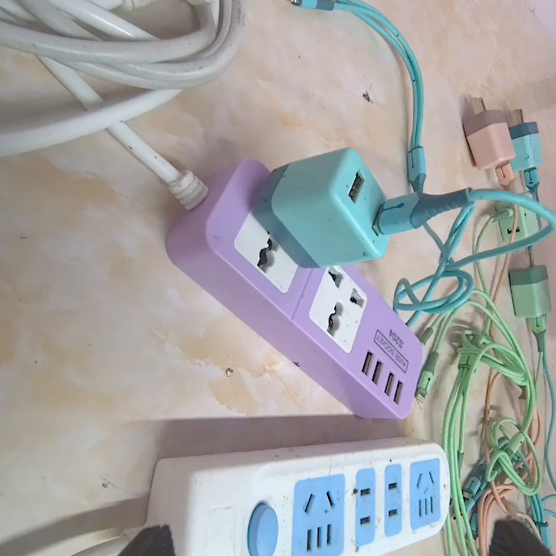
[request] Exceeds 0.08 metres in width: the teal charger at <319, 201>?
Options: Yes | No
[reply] No
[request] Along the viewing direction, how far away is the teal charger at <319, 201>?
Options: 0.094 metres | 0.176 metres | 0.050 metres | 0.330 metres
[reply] 0.176 metres
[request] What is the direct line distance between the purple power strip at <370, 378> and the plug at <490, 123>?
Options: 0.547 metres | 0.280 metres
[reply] 0.280 metres
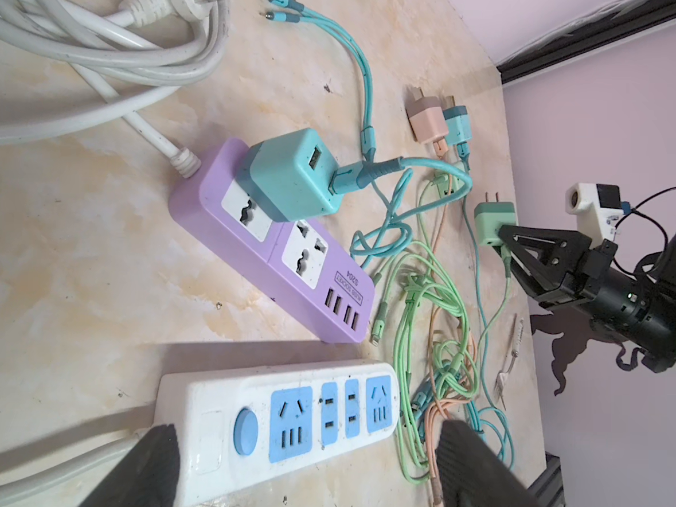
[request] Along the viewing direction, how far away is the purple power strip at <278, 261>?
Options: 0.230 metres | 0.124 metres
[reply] 0.230 metres
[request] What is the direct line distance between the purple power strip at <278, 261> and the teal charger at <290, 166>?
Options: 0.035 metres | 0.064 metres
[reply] 0.064 metres
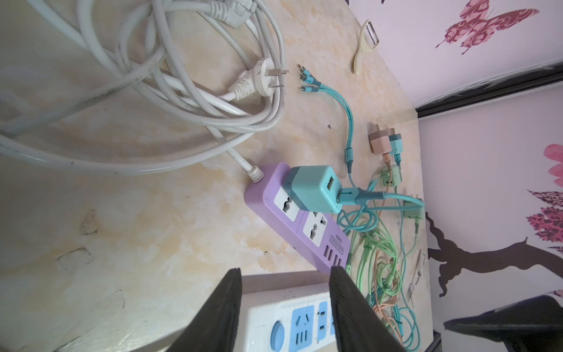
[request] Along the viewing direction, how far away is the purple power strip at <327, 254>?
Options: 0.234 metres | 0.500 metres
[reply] 0.234 metres
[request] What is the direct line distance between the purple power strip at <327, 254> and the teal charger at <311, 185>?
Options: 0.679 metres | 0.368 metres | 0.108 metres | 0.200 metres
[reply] 0.108 metres
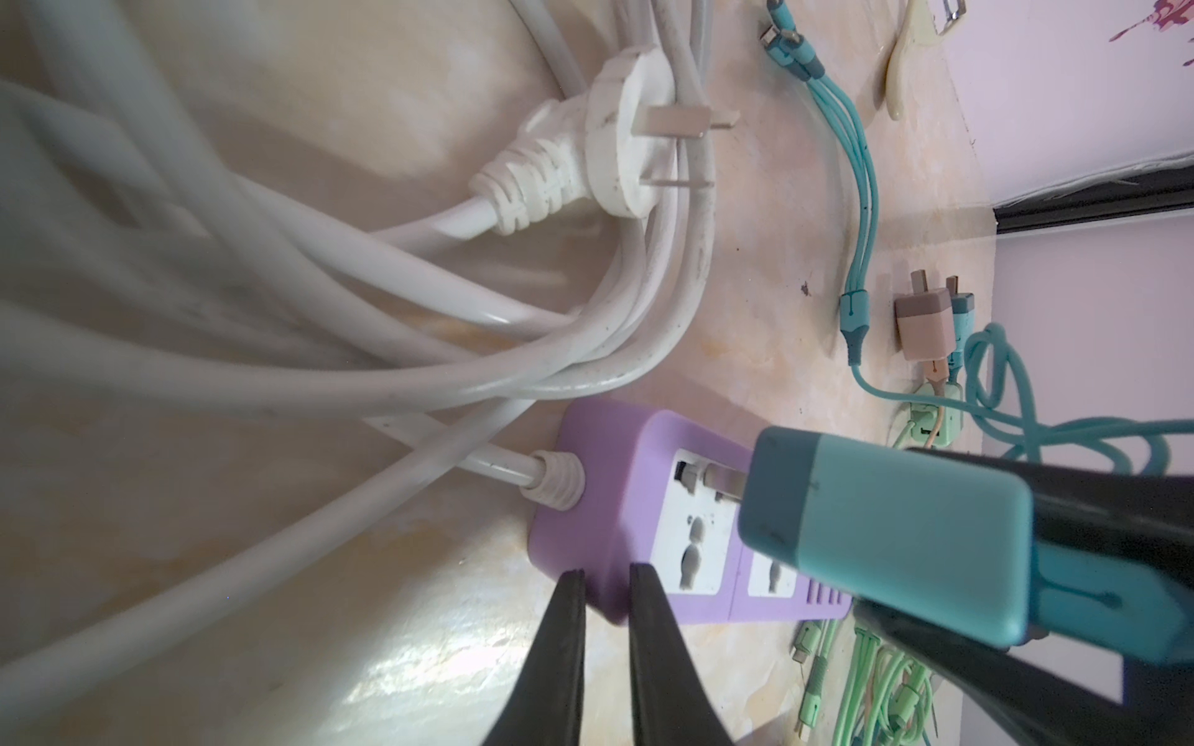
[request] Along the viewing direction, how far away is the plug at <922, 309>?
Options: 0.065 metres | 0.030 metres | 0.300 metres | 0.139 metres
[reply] 0.300 metres
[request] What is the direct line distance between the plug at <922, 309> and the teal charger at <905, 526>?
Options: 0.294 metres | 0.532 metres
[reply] 0.294 metres
